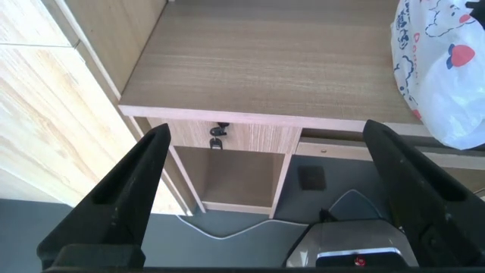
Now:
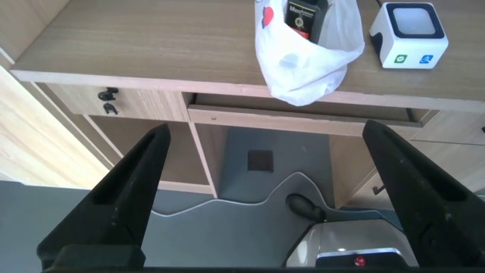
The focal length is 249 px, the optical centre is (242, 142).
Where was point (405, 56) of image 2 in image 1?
out of view
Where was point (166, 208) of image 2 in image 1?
[221, 230]
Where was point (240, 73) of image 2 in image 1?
[379, 110]
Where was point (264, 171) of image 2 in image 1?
[318, 190]
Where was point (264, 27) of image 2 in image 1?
[446, 67]
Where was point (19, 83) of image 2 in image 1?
[121, 117]
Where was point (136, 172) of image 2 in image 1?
on the gripper
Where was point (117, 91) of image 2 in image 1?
[227, 125]
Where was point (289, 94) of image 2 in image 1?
[462, 140]
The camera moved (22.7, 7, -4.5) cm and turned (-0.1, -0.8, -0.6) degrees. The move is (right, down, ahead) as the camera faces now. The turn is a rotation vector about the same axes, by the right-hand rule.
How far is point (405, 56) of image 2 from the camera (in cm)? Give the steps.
In image 1: out of view, so can't triangulate
Depth: about 42.0 cm
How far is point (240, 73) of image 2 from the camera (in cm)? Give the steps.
In image 1: (379, 110)
Lens distortion: small
Corrected for the turn = (379, 110) rotated by (0.1, 0.8, 0.6) degrees = (384, 111)
Shift in x = 384 - 240 = 144 px
Pixels from centre = 384 - 242 = 142 px
Depth = (focal length * move right - pixels from centre * move ahead) / shift = (249 * 22.7 - 142 * (-4.5)) / 144 = (5652.3 - (-639)) / 144 = 6291.3 / 144 = 43.7 cm
